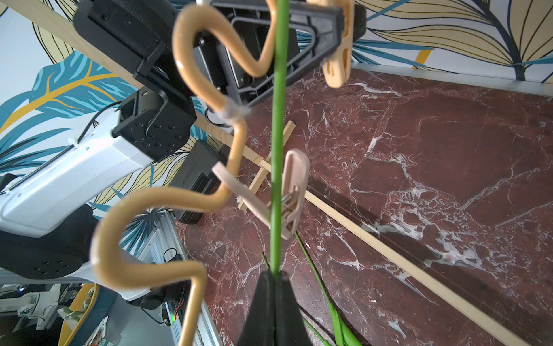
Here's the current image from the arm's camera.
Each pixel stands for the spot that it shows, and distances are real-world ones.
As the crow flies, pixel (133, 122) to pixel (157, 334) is 25.6 in.
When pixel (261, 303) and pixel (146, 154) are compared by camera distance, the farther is pixel (146, 154).
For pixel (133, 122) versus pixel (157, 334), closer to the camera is pixel (133, 122).
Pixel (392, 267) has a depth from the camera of 12.9 in.
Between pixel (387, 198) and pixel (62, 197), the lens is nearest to pixel (62, 197).
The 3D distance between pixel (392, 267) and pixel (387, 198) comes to 4.4 in.
